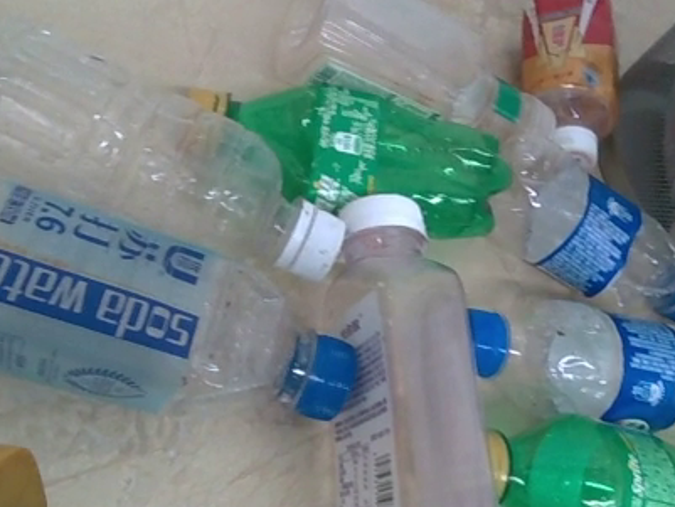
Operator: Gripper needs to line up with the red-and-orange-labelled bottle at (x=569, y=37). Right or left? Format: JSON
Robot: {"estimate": "right"}
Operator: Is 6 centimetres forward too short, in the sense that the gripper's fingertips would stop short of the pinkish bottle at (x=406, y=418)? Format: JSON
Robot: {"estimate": true}
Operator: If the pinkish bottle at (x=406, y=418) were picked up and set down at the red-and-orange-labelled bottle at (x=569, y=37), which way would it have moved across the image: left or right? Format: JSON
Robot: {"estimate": "right"}
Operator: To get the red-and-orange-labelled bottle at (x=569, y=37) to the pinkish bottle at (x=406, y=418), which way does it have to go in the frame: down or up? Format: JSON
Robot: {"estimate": "down"}
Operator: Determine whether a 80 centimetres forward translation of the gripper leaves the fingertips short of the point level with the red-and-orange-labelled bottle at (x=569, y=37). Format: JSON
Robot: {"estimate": false}
